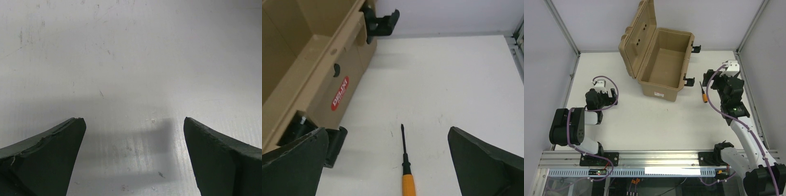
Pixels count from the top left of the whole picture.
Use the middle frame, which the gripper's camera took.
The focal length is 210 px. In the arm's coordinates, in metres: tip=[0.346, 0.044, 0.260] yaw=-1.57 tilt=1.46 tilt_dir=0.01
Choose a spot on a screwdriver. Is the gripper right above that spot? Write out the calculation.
Screwdriver: pixel (408, 183)
Going straight down, the gripper lands at: (401, 193)
Offset right in the image ≈ 0.011 m
Offset up in the image ≈ 0.015 m
Image right, in the arm's axes = (cos(yaw), sin(yaw)) = (cos(-1.57), sin(-1.57)) = (0.001, -1.000)
Image up, in the arm's axes = (-sin(yaw), cos(yaw)) = (1.000, 0.001)
Move = offset right × image right + offset up × image up = 0.011 × (0.001, -1.000) + 0.015 × (1.000, 0.001) = (0.015, -0.011) m
Goal = tip + move = (0.346, 0.044) + (0.015, -0.011) = (0.361, 0.033) m
Length of the move = √(0.015² + (-0.011)²) = 0.019 m
Lined up (within 0.02 m)? 0.019 < 0.02, so yes
